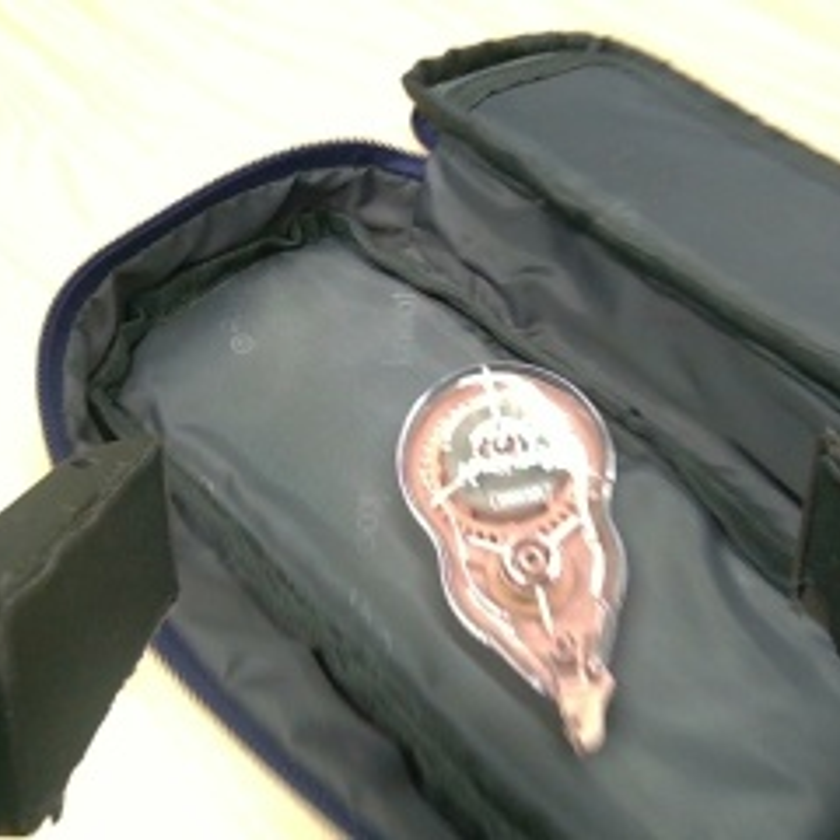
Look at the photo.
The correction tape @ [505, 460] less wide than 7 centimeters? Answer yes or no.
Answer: Yes
